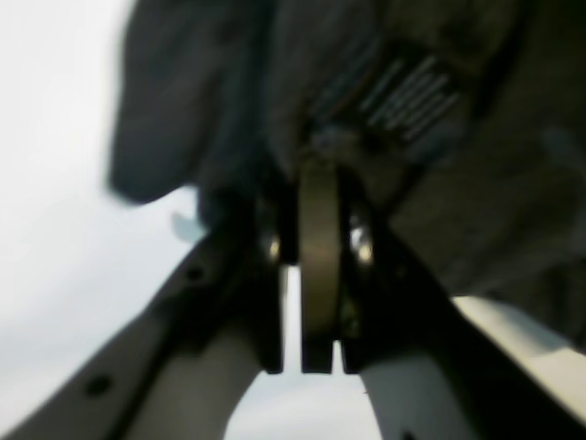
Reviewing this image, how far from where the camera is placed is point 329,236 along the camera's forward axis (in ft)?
0.311

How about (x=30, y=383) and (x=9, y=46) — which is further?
(x=30, y=383)

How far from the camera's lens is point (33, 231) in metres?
0.162

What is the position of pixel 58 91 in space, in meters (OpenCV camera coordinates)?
(-0.064, -0.035, 0.133)

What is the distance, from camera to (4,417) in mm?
232

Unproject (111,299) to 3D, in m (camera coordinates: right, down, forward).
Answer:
(-0.065, 0.029, 0.175)

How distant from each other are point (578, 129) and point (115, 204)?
0.454ft

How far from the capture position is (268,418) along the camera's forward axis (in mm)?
202

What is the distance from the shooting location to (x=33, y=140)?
14.3 cm

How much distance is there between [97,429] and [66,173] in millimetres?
109

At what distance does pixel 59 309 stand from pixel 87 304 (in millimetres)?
12

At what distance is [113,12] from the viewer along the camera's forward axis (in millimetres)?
121

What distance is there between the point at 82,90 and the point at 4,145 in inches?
1.31

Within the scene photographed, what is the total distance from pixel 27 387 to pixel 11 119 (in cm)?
13.2

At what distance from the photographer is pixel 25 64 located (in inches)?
5.13

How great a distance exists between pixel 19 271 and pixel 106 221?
4.6 cm

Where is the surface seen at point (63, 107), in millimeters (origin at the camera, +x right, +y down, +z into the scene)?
(-64, -31, 136)

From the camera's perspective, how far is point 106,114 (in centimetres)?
13.4

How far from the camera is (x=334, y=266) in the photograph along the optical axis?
94 mm
